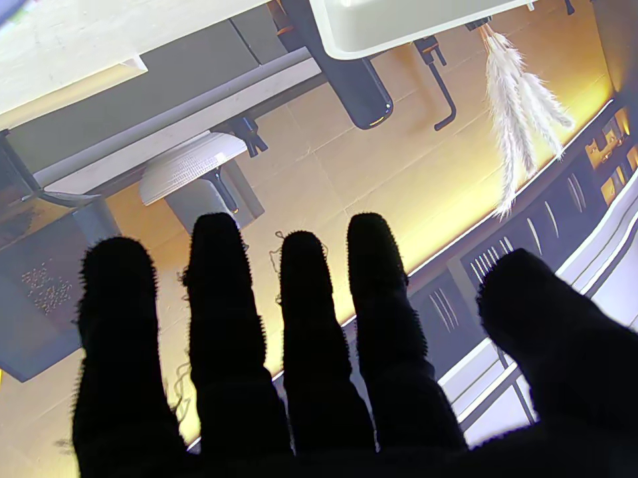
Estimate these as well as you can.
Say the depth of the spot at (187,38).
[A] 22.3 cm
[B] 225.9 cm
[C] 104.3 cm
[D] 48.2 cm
D
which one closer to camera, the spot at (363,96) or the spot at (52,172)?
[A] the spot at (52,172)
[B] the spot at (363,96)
A
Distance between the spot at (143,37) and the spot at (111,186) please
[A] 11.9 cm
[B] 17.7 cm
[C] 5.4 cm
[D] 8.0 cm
B
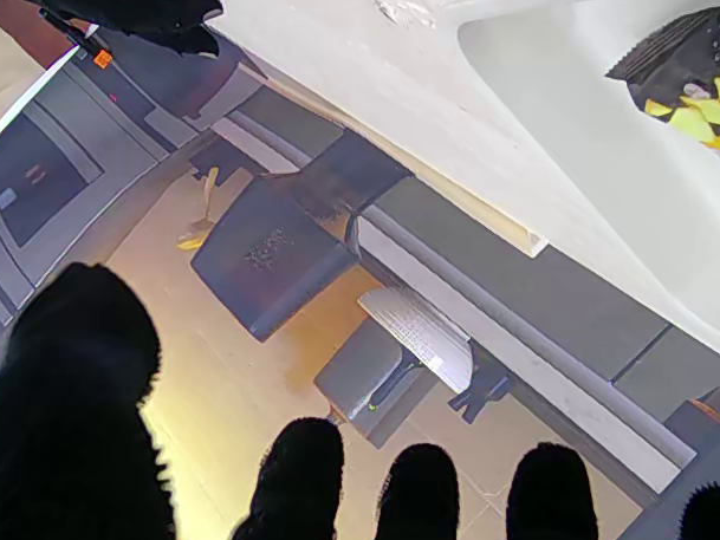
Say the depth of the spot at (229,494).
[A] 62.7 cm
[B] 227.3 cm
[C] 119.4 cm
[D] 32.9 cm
A
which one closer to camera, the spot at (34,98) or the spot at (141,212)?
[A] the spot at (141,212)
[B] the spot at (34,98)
A
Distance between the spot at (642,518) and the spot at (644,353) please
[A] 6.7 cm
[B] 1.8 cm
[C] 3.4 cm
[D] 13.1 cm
D
